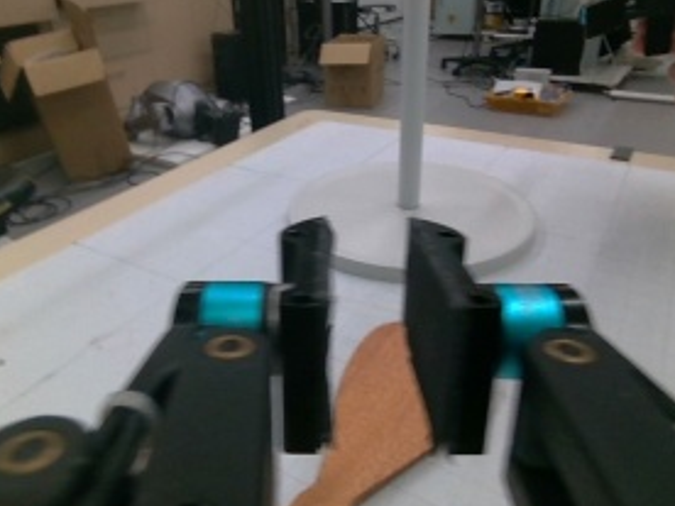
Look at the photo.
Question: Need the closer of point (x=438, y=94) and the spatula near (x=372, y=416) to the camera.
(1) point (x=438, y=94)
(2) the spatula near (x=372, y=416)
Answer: (2) the spatula near (x=372, y=416)

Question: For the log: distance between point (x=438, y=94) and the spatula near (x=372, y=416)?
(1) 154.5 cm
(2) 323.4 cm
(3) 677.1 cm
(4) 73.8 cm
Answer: (2) 323.4 cm

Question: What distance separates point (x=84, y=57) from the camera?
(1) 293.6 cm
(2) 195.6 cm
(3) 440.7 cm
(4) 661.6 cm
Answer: (2) 195.6 cm

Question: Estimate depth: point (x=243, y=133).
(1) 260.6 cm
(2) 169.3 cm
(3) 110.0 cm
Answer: (1) 260.6 cm

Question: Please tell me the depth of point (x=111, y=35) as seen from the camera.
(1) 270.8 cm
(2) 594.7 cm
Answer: (1) 270.8 cm

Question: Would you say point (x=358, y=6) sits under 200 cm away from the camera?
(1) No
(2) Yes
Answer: (1) No

